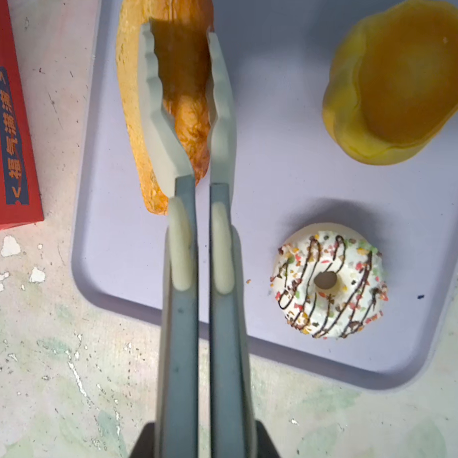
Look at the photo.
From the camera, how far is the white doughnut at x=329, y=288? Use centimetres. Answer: 22.4 centimetres
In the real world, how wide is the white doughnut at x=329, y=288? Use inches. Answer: 2.6 inches
